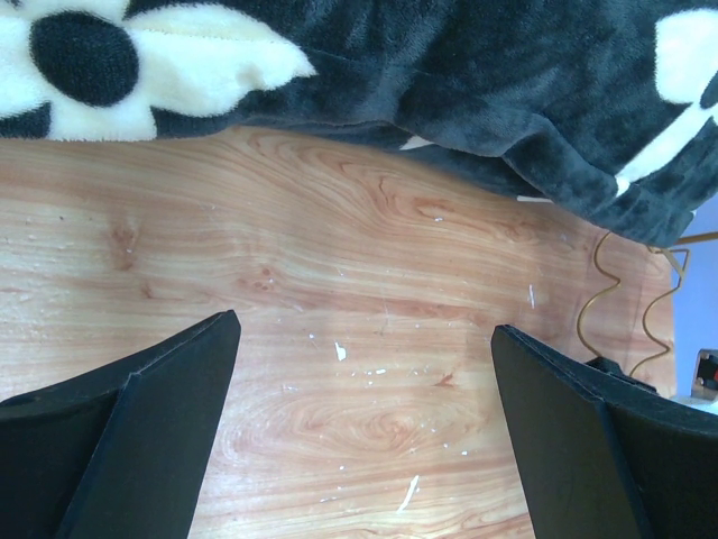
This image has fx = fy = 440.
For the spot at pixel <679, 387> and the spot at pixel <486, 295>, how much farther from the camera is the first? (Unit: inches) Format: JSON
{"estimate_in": 9.7}
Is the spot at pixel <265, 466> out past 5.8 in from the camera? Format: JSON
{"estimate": true}
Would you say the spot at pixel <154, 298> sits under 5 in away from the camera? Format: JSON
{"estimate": false}
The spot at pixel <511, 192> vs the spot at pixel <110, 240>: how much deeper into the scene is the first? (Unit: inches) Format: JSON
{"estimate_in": 4.4}
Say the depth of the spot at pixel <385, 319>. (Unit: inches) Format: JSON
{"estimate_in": 14.5}
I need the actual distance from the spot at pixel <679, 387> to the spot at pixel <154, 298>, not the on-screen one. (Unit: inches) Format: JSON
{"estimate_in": 30.5}
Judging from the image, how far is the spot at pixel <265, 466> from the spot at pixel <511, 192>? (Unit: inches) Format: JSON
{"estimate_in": 11.3}
